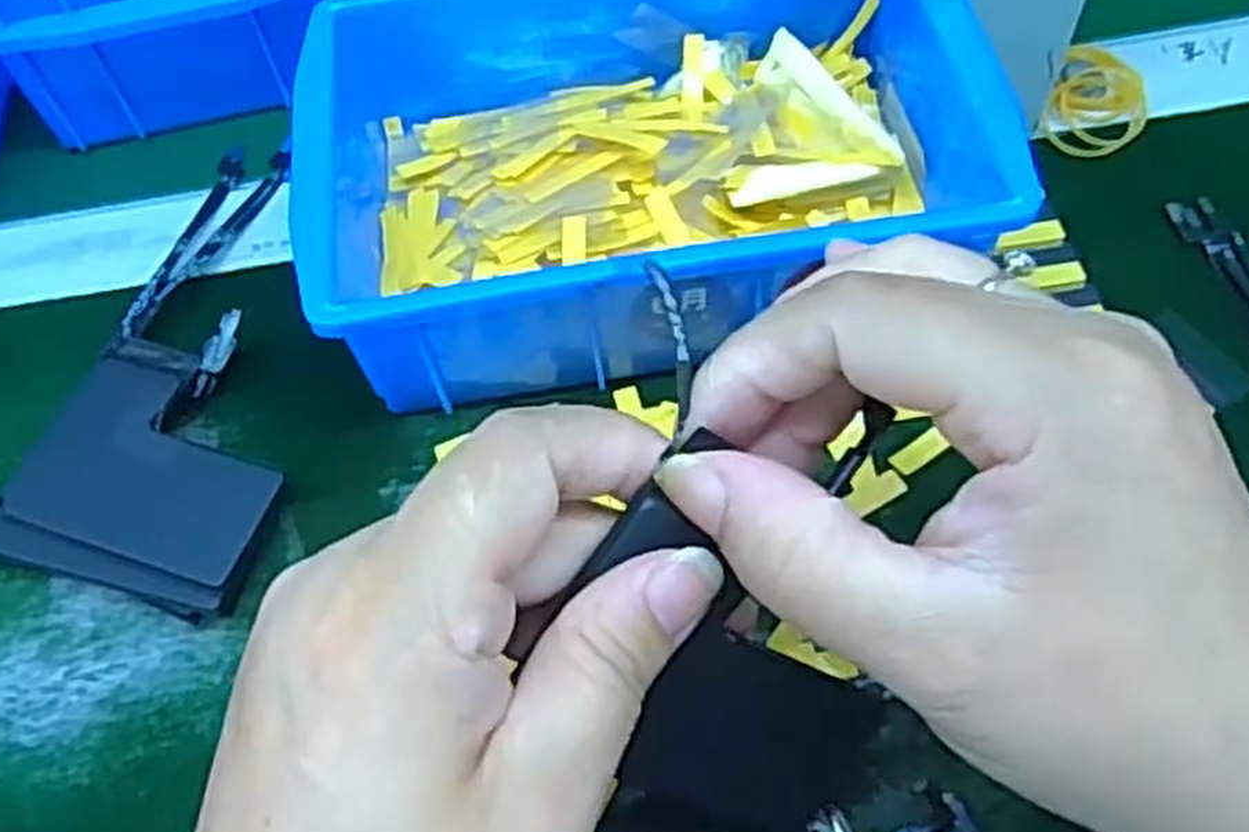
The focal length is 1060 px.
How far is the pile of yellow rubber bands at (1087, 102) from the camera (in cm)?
37.4
